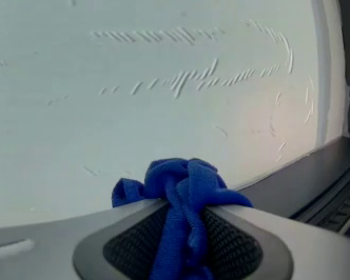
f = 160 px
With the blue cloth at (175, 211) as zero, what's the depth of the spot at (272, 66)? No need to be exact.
2 cm

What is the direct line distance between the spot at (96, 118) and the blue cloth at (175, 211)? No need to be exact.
8 cm

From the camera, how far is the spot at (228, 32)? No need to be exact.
11 cm

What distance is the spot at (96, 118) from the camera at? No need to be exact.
10 cm

